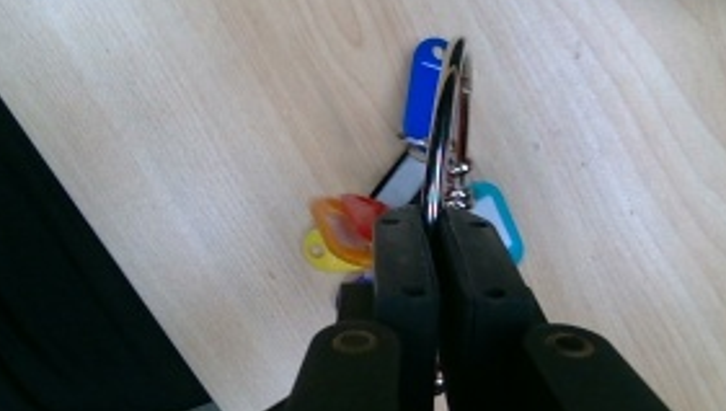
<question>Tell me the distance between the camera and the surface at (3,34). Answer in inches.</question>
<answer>8.8 inches</answer>
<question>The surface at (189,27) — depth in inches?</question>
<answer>8.9 inches</answer>
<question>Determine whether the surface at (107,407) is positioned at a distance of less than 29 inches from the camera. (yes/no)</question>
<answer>yes</answer>
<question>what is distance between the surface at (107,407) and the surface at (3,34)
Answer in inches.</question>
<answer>7.7 inches</answer>
